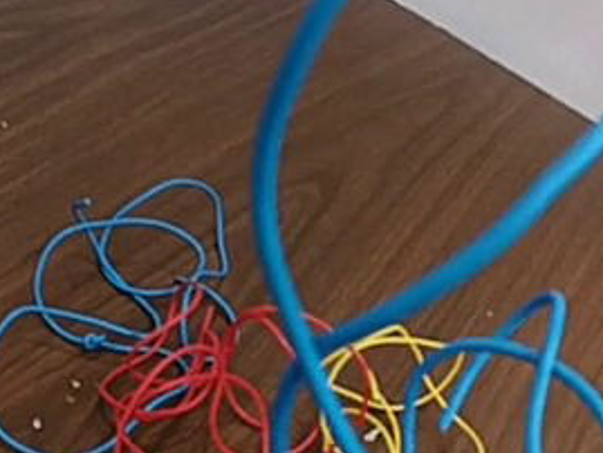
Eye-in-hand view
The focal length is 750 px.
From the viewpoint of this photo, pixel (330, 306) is 32.6 cm away.
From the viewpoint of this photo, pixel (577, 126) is 53.2 cm away.
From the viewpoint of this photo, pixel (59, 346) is 27.0 cm away.
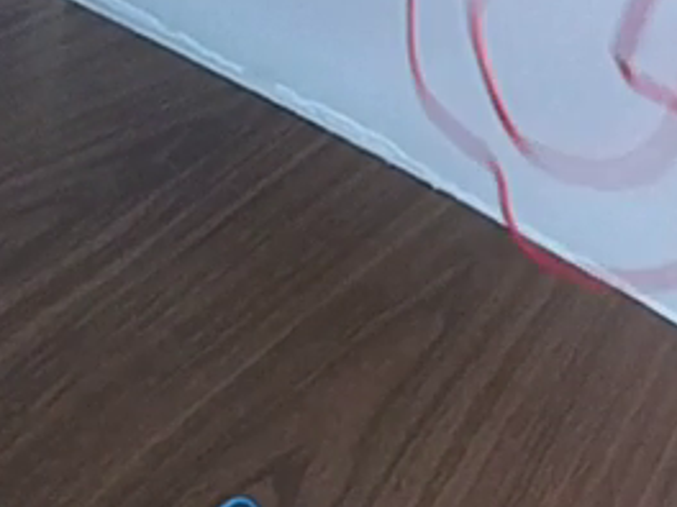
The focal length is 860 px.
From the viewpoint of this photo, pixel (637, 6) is 48.5 cm away.
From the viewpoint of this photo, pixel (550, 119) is 54.7 cm away.
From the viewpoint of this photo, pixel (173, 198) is 46.5 cm away.
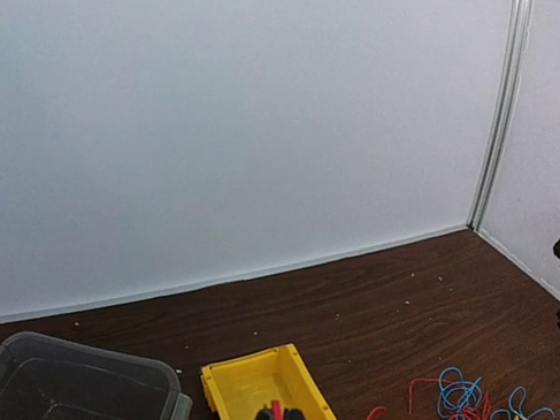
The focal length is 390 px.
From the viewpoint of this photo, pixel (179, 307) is 64.0 cm away.
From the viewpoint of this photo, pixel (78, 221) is 57.6 cm away.
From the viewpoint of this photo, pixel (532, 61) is 69.6 cm away.
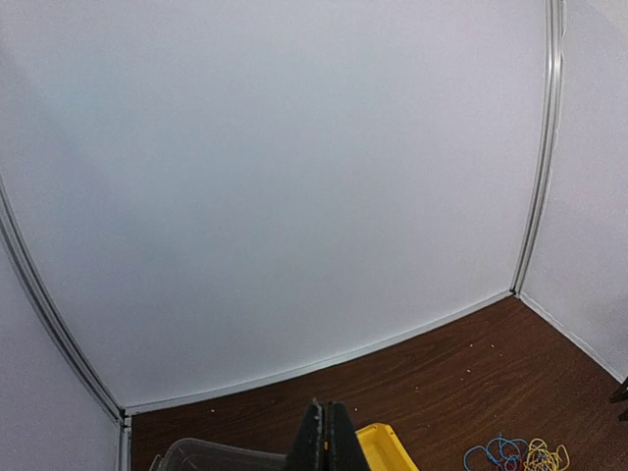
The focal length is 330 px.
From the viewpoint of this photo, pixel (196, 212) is 52.0 cm away.
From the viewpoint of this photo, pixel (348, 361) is 75.2 cm away.
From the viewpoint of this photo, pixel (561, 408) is 53.7 cm away.
